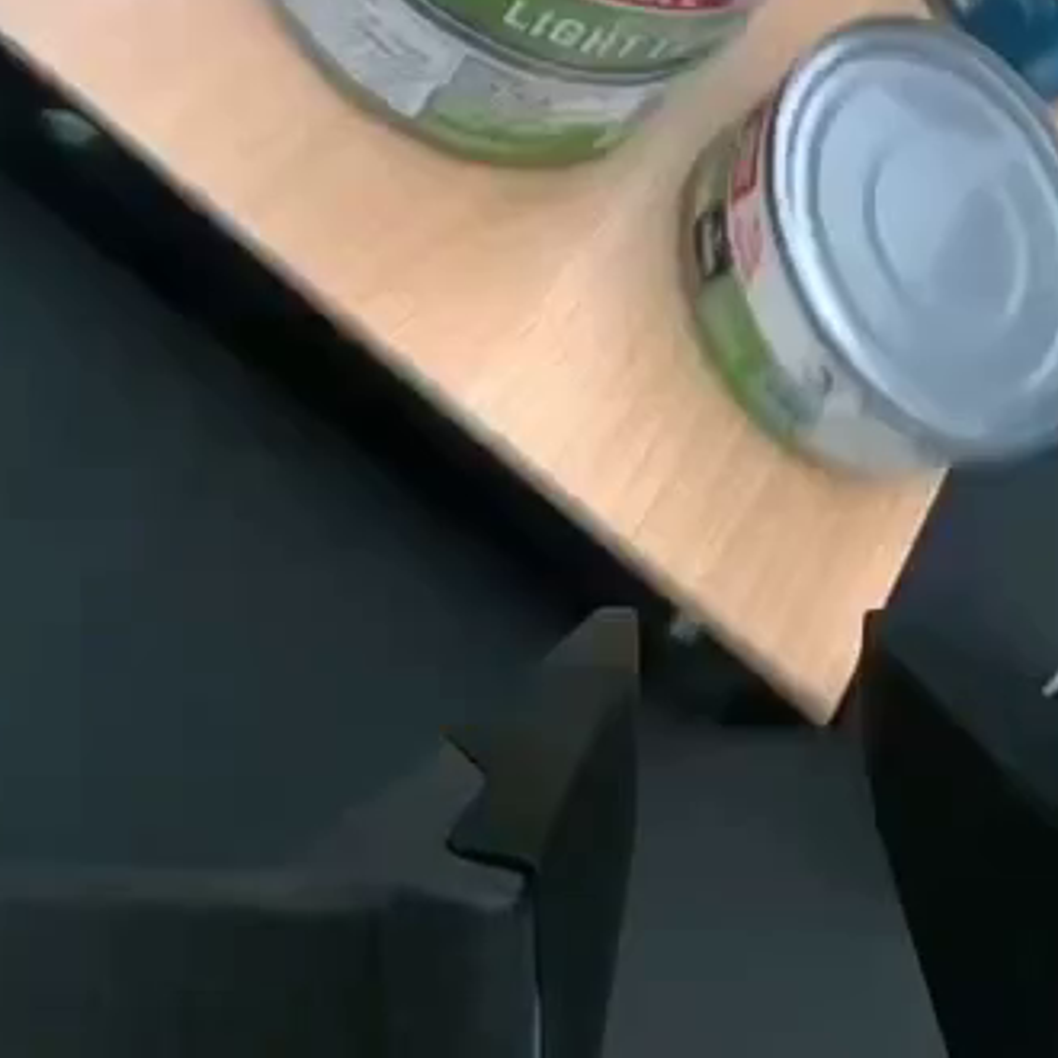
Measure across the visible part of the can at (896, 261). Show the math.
Physical size ≈ 8.5 cm
Edges: (872, 20), (918, 466)
Size in the image = √((918 - 872)² + (466 - 20)²) = 448 px
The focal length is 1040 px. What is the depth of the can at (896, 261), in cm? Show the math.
Distance from the camera = focal length × physical size / size in the image = 1040 × 8.5 / 448 = 19.7 cm
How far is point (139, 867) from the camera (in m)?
0.178
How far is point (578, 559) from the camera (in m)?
0.198
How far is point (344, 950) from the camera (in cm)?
3.4
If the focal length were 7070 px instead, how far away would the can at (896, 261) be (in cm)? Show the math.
Distance from the camera = focal length × physical size / size in the image = 7070 × 8.5 / 448 = 134.1 cm
